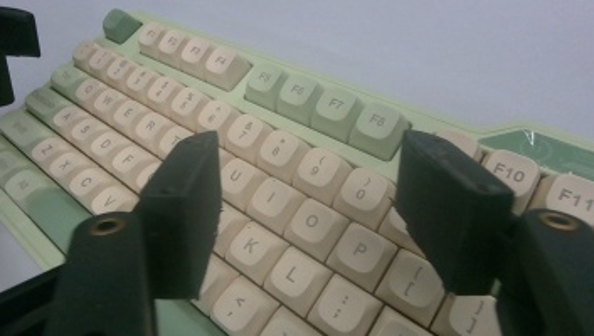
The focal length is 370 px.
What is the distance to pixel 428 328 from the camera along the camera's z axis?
0.361 feet

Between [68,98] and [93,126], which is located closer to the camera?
[93,126]

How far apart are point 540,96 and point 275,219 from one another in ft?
0.475

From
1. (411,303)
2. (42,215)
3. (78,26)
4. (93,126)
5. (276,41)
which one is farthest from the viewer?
(78,26)

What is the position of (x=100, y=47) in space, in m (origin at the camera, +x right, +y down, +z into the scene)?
(-0.117, -0.071, 0.211)

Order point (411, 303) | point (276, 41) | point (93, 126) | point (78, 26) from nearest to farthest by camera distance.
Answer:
point (411, 303) → point (93, 126) → point (276, 41) → point (78, 26)

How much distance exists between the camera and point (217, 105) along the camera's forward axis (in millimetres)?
164

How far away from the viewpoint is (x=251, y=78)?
0.552 feet

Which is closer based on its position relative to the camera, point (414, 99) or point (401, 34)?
point (414, 99)

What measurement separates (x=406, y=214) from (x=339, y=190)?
3.7cm

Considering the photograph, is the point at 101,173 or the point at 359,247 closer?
the point at 359,247

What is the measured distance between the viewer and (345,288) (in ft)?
0.384

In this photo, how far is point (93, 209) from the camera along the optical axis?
0.498 ft

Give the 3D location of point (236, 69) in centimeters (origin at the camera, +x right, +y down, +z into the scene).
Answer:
(-3.0, -4.8, 17.7)

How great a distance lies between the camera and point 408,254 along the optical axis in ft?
0.386

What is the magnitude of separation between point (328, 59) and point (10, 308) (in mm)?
196

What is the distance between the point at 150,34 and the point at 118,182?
0.300 feet

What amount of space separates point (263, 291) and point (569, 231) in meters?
0.089

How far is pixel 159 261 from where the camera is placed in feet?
0.249

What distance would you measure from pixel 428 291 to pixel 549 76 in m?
0.142

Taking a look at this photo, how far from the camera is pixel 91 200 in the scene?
15.5cm

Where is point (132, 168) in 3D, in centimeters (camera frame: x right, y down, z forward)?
(-7.3, 0.0, 15.9)

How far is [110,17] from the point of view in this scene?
22.0 centimetres
